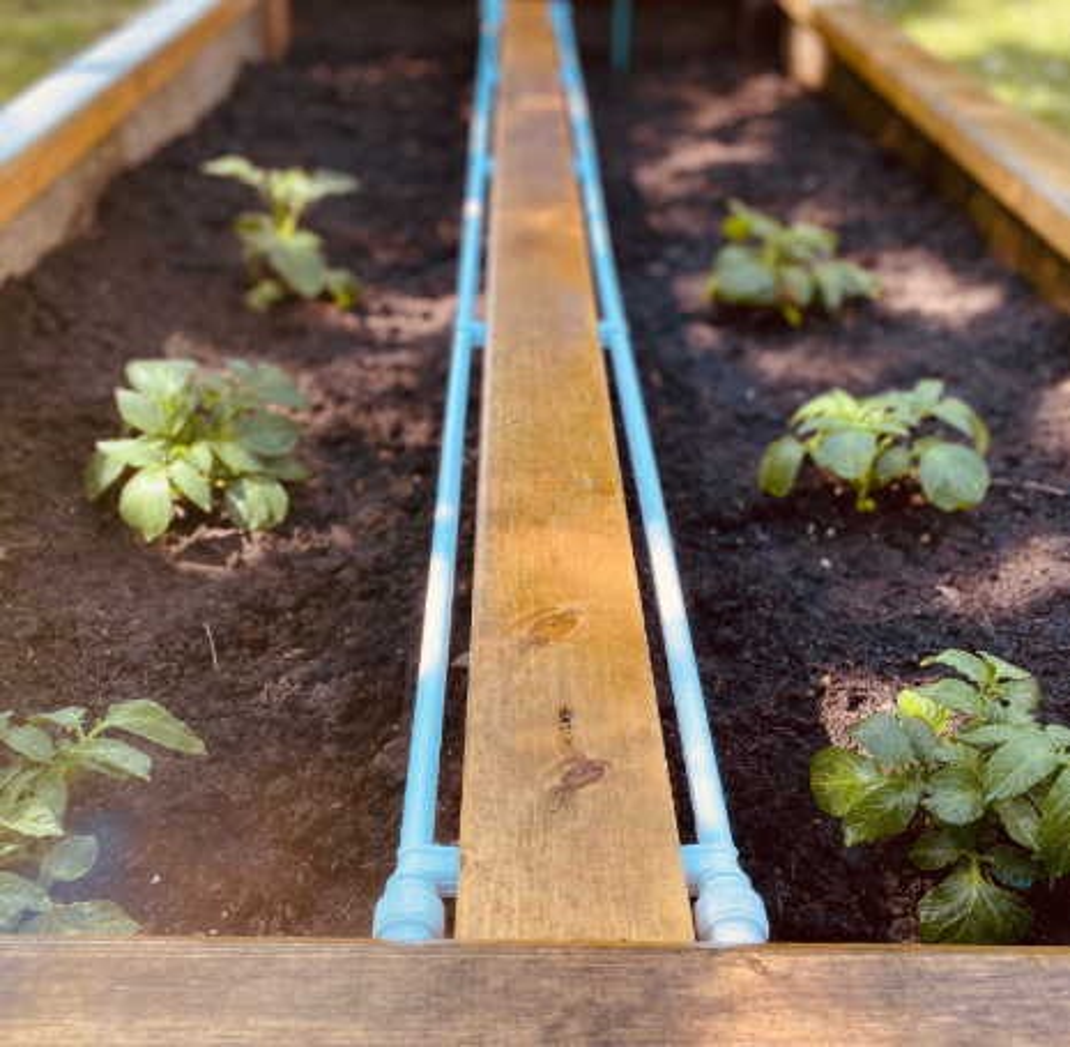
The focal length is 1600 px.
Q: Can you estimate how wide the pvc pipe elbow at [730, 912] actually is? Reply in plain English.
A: The width of the pvc pipe elbow at [730, 912] is 1.8 inches.
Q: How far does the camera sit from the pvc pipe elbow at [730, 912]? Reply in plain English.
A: The pvc pipe elbow at [730, 912] is at a depth of 39.3 inches.
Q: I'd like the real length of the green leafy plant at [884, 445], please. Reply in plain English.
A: The estimated length of the green leafy plant at [884, 445] is 7.8 inches.
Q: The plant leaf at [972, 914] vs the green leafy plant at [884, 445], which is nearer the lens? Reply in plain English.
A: Between the plant leaf at [972, 914] and the green leafy plant at [884, 445], the one more in the foreground is the plant leaf.
